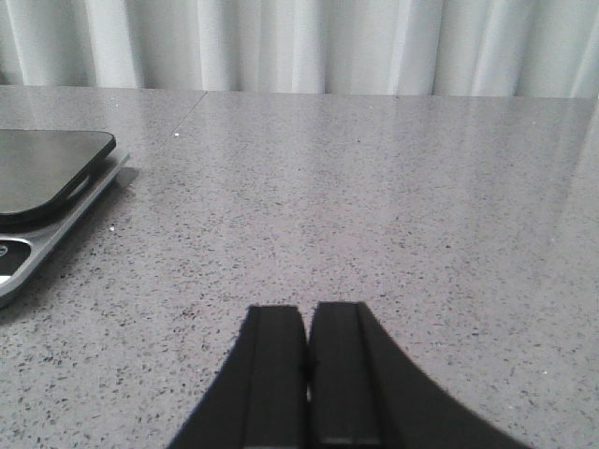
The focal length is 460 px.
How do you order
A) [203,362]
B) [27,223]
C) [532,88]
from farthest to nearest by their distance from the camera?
1. [532,88]
2. [27,223]
3. [203,362]

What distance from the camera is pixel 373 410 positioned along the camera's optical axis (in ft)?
0.246

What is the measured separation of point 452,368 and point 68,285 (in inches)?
8.18

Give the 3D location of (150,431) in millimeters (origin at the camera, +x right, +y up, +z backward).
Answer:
(-57, -85, -181)

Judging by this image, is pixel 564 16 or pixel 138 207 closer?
pixel 138 207

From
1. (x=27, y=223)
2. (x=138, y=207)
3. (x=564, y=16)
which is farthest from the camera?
(x=564, y=16)

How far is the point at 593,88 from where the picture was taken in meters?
0.670

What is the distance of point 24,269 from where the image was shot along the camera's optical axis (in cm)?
23.9

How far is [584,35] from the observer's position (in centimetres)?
64.2

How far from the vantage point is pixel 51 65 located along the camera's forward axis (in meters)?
0.675

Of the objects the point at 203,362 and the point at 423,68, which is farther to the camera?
the point at 423,68

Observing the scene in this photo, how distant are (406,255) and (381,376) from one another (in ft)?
0.740

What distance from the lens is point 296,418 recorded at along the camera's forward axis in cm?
7.0

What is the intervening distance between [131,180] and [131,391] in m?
0.229

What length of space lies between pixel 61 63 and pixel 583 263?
70.0cm

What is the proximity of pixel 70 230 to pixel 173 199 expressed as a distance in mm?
77

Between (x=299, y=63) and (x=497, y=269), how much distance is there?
47.1 centimetres

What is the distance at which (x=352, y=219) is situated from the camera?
336 mm

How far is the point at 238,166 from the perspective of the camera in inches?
16.54

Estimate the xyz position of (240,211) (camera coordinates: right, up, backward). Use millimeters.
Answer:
(-42, 1, -343)

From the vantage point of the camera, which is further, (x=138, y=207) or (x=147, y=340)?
(x=138, y=207)

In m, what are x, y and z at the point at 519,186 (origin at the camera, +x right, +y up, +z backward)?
(0.189, 0.023, -0.393)

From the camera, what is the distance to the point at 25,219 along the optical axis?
0.265 meters
